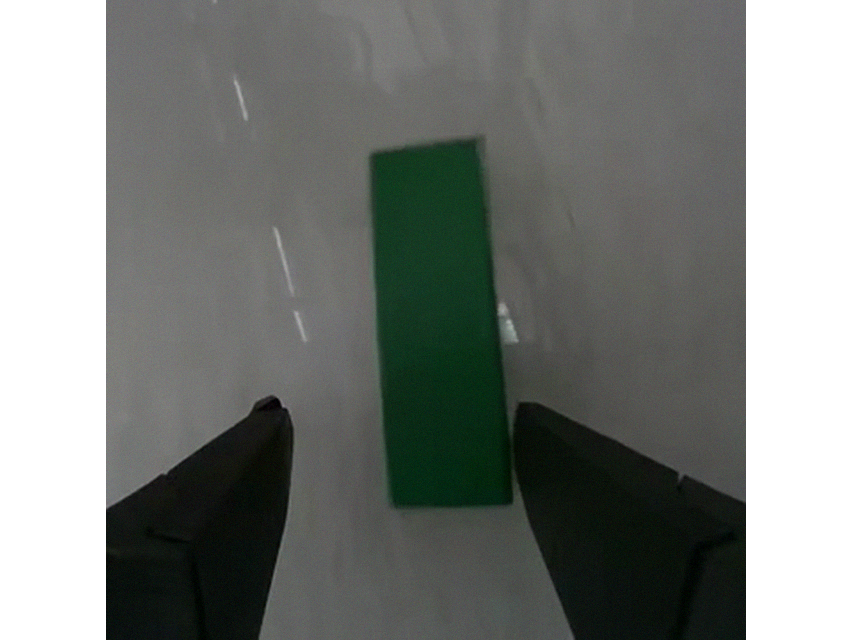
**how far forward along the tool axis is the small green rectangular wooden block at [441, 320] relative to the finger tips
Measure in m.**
0.012m.

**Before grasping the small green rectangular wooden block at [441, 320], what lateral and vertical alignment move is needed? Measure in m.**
Right: 0.007m, up: 0.017m.

